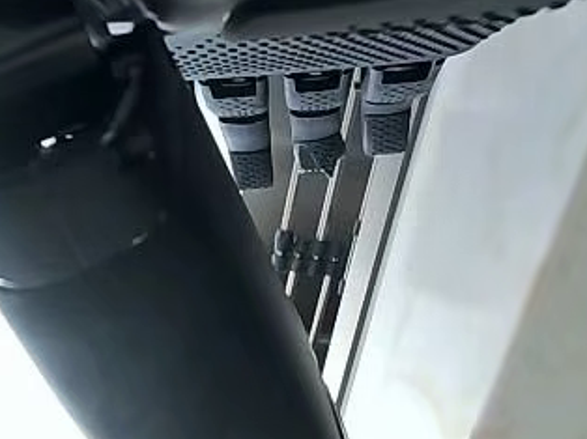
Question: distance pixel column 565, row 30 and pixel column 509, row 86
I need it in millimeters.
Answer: Estimated: 26 mm.

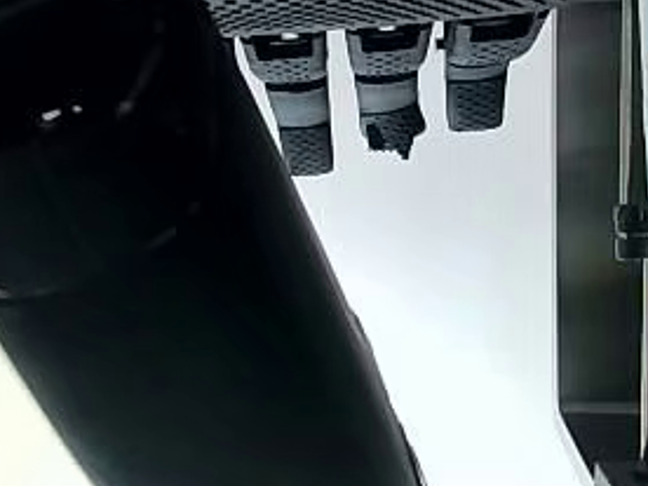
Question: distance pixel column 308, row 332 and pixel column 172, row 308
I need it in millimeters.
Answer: Estimated: 14 mm.

